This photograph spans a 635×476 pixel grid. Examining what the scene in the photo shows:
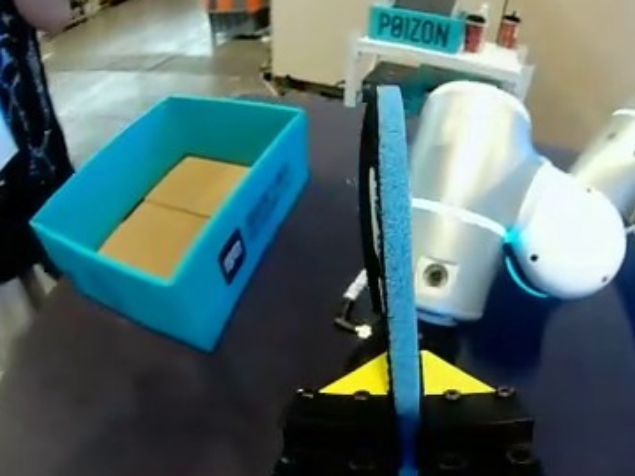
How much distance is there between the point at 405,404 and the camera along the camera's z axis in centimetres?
9.0

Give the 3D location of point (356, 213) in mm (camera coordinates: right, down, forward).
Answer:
(64, -40, 611)

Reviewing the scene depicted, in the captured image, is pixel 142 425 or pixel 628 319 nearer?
pixel 142 425

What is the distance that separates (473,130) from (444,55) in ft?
4.322

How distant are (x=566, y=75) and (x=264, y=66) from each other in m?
2.558

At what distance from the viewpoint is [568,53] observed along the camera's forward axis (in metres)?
1.395

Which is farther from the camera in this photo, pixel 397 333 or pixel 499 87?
pixel 499 87

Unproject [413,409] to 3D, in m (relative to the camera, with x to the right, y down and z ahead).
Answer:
(0.023, 0.046, 0.090)

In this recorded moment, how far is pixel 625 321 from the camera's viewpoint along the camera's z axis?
410mm

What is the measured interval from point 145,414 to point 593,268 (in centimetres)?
49.7

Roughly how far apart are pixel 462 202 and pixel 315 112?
0.674 metres

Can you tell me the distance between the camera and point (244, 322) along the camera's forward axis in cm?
47.9

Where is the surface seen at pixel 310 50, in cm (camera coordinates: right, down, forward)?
(-9.8, -124.3, 229.8)

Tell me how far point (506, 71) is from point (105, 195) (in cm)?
143.8

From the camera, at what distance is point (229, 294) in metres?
0.469

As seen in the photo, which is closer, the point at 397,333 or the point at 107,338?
the point at 397,333

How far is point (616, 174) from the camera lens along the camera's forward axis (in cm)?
29.3

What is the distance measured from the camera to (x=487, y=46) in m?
1.435

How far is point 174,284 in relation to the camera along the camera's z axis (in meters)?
0.352

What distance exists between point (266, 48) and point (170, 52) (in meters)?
1.194

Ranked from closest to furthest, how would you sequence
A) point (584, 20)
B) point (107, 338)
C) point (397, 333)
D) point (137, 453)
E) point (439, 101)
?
point (397, 333)
point (439, 101)
point (137, 453)
point (107, 338)
point (584, 20)

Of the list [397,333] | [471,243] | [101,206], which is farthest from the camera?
[101,206]

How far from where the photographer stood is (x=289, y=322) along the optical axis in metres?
0.475
